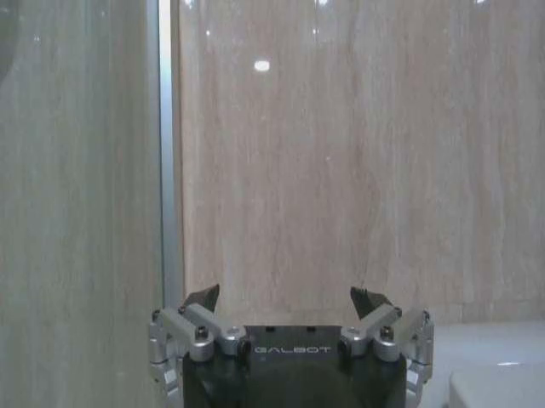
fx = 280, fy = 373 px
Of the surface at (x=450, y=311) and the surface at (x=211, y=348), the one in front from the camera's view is the surface at (x=211, y=348).
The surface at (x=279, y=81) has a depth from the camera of 0.565 m.
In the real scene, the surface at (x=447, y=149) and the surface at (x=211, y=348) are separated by 0.611 m, point to point.
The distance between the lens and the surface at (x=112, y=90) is 0.535 m.
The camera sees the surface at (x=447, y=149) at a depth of 0.570 m.
